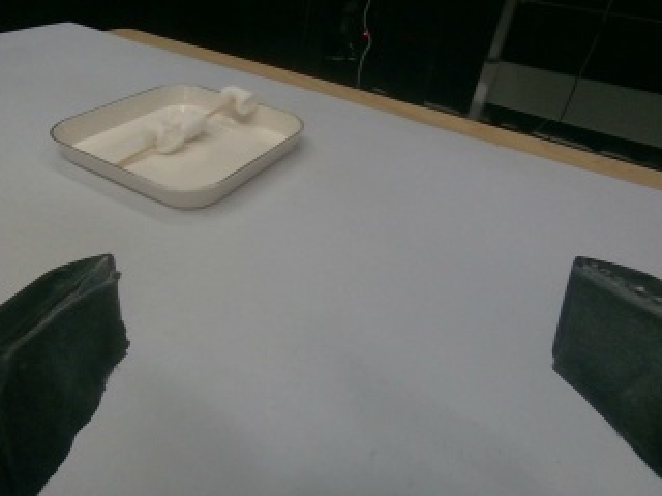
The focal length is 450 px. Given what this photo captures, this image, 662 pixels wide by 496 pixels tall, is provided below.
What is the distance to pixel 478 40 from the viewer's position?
1571 millimetres

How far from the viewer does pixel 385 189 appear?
328mm

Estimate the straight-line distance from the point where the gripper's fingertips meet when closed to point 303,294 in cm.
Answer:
12.2

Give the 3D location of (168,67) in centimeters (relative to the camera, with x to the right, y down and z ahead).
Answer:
(-18.5, -20.7, 49.7)

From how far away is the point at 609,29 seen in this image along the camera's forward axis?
1.458m

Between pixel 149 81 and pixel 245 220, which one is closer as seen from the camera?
pixel 245 220

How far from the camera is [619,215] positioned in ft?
1.089

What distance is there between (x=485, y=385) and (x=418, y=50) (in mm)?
1693

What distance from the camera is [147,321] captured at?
205mm

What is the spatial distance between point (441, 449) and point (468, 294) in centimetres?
9.5

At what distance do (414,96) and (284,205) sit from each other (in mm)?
1618

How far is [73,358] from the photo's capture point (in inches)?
2.58

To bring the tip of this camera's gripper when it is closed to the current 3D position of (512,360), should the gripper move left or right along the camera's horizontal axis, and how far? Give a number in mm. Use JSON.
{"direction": "right", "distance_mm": 84}

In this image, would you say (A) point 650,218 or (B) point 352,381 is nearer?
(B) point 352,381

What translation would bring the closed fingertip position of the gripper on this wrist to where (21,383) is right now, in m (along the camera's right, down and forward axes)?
(-0.039, 0.011, -0.058)

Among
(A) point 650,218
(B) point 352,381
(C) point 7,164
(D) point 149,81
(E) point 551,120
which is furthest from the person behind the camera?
(E) point 551,120

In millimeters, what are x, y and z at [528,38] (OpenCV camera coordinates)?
(649, -695, 1541)

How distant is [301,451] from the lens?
166 mm

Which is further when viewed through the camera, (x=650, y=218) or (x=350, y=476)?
(x=650, y=218)

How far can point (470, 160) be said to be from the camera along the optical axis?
37.9 cm

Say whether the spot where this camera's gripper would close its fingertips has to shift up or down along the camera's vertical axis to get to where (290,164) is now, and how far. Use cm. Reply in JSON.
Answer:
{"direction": "up", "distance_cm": 7.0}

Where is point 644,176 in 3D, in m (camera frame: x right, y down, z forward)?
(0.279, -0.064, 0.426)

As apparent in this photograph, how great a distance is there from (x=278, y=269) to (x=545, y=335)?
0.138 meters

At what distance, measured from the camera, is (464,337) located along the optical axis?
222 mm

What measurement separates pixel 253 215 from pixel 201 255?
0.161 ft

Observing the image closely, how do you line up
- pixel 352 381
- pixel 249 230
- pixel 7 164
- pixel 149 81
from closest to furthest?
pixel 352 381 < pixel 249 230 < pixel 7 164 < pixel 149 81
